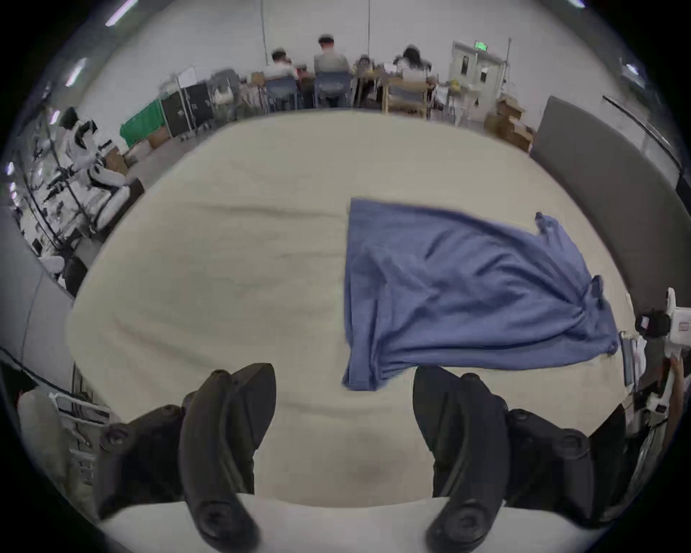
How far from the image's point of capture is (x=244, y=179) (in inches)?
18.40

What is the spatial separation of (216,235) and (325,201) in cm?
22.9

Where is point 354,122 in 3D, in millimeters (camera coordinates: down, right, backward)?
(-732, 41, -785)

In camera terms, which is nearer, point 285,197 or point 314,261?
point 314,261

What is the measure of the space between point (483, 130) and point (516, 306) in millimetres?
5778

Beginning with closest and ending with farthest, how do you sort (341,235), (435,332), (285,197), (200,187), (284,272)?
1. (435,332)
2. (284,272)
3. (341,235)
4. (285,197)
5. (200,187)

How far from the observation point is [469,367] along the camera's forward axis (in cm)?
21.4

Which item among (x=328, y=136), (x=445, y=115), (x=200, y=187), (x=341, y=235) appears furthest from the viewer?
(x=445, y=115)

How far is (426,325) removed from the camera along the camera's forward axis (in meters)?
0.244

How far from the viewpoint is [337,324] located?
0.826ft

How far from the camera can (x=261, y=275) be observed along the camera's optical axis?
29.2 cm

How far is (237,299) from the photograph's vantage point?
26.8cm

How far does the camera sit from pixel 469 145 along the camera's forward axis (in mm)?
693

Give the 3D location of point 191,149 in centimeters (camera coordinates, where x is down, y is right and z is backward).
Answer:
(-228.1, -274.2, -246.9)

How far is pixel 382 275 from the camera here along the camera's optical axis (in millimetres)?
291

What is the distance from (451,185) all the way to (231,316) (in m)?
0.558

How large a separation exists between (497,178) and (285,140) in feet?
2.528

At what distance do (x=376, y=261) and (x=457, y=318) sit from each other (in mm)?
144

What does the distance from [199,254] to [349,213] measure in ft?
0.964

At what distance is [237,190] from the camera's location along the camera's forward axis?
0.433 metres

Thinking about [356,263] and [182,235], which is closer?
[356,263]

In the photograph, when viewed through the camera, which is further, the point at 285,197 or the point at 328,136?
the point at 328,136

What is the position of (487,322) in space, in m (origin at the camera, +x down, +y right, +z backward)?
(0.063, 0.201, -0.241)
